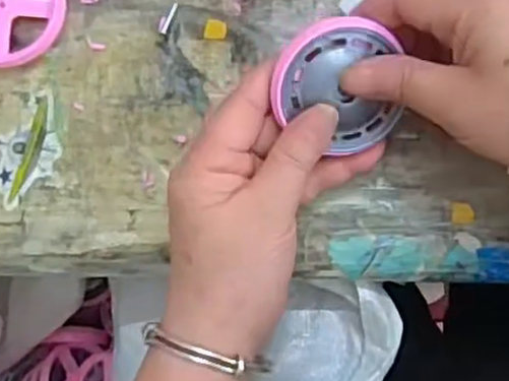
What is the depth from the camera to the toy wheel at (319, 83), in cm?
31.7
